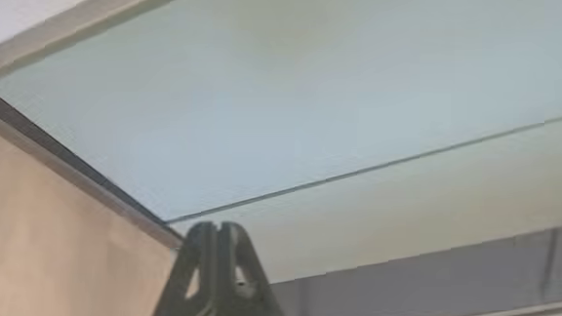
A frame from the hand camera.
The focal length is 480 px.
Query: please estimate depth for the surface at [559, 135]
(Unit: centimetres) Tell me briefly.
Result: In this image, the depth of the surface at [559, 135] is roughly 71.8 centimetres.
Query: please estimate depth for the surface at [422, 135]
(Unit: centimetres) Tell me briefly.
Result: In this image, the depth of the surface at [422, 135] is roughly 67.5 centimetres.
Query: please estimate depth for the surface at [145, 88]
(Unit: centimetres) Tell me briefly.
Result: In this image, the depth of the surface at [145, 88] is roughly 54.7 centimetres.
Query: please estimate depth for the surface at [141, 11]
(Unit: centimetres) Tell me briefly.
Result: In this image, the depth of the surface at [141, 11] is roughly 45.6 centimetres.
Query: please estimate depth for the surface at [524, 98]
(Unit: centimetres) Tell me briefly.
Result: In this image, the depth of the surface at [524, 98] is roughly 63.6 centimetres.
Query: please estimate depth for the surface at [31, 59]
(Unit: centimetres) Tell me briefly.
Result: In this image, the depth of the surface at [31, 59] is roughly 49.8 centimetres.
